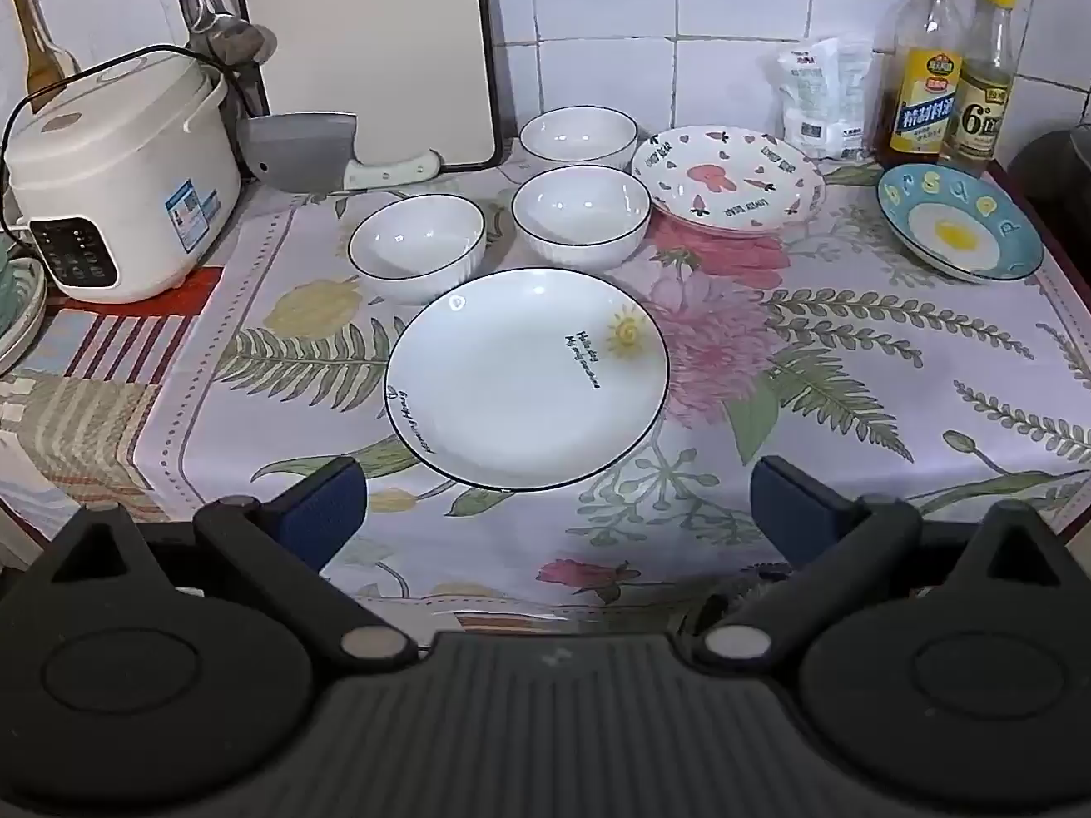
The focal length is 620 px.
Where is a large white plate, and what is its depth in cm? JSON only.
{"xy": [523, 380], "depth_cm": 46.9}
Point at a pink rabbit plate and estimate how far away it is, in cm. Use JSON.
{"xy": [731, 181], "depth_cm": 62.8}
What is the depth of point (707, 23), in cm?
60.9
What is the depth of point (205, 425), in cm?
45.8
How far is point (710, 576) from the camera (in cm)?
46.7
